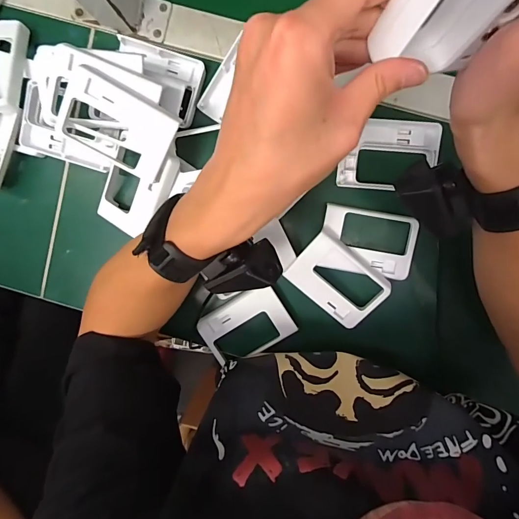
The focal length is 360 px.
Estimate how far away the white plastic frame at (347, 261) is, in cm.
36.5
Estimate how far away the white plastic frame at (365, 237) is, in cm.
36.0
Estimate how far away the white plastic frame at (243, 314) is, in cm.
38.4
